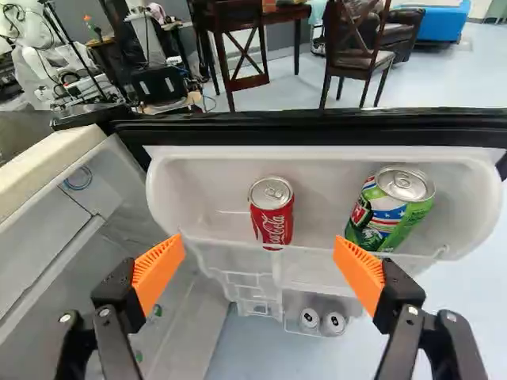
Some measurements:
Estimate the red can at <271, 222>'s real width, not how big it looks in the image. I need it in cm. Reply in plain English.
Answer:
The red can at <271, 222> measures 5.1 centimeters across.
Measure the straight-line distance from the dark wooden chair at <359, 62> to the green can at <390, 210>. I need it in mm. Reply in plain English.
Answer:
The estimated distance from the green can at <390, 210> to the dark wooden chair at <359, 62> is 1685 millimeters.
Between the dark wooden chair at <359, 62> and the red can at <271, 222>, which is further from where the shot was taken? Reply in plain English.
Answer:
In this photo, of the red can at <271, 222> and the dark wooden chair at <359, 62>, the more distant one is the dark wooden chair.
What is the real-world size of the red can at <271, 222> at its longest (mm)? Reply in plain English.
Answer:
The length of the red can at <271, 222> is about 92 millimeters.
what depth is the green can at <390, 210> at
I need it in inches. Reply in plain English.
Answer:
The camera sees the green can at <390, 210> at a depth of 7.4 inches.
